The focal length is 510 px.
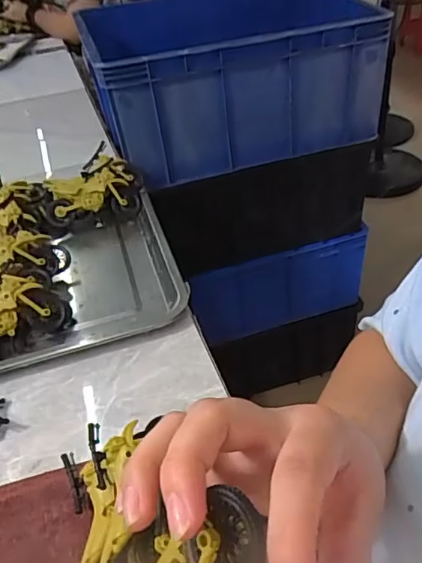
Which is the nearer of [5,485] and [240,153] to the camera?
[5,485]

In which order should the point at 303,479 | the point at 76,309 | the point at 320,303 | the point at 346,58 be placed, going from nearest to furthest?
the point at 303,479
the point at 76,309
the point at 346,58
the point at 320,303

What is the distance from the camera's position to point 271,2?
1.139 meters

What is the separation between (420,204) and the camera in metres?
2.127

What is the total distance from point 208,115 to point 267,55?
0.141 meters

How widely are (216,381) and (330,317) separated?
37.21 inches

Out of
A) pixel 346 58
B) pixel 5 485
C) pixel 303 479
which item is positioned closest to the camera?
pixel 303 479

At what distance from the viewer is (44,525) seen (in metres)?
0.375

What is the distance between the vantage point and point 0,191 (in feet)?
2.279

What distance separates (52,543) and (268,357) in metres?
1.063

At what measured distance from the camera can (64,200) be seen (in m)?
0.707

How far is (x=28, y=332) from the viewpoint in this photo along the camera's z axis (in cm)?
55.5

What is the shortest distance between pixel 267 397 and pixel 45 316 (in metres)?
1.033

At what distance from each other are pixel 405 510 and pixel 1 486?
1.044ft

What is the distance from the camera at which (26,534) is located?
1.221ft

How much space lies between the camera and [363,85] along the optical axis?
99.5 centimetres

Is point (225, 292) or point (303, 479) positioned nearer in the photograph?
point (303, 479)

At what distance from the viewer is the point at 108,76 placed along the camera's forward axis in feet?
2.724

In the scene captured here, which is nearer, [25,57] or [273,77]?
[273,77]

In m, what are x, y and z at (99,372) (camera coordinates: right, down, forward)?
(-0.108, 0.090, 0.505)

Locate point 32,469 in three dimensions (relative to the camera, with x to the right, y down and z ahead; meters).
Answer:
(-0.145, 0.156, 0.424)

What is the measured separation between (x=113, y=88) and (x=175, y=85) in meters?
0.104

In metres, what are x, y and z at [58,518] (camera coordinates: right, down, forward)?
(-0.112, 0.175, 0.378)
